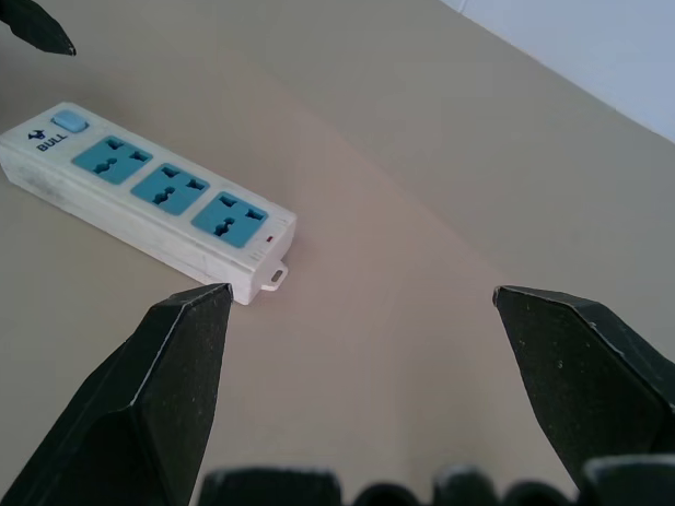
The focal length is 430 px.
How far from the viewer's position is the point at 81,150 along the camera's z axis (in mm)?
260

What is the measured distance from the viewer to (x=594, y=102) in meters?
0.57

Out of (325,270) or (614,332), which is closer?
(614,332)

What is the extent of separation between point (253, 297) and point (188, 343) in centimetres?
19.6

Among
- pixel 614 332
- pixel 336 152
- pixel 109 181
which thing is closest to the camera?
pixel 614 332

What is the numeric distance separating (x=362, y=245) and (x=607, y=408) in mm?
264

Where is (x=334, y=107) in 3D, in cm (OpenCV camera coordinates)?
(-0.3, -14.4, 42.6)

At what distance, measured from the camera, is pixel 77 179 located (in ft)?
0.81

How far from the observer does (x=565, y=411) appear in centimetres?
7.7

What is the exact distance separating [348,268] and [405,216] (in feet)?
0.28

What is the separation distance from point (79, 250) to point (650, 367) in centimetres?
28.3

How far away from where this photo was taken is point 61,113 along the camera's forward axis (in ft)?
0.89

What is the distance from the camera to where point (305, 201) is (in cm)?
33.8

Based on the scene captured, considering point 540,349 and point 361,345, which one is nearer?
point 540,349

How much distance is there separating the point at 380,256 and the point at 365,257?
0.041ft

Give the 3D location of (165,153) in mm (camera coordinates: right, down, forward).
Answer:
(-111, -64, 276)

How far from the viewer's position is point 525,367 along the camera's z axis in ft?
0.30

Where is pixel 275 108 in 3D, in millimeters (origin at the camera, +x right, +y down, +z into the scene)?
(-58, -135, 402)

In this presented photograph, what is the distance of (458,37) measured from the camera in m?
0.55

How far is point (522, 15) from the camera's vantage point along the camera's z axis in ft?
1.73

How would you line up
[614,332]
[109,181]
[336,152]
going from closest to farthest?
[614,332], [109,181], [336,152]

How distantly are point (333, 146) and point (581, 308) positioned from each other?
13.37 inches
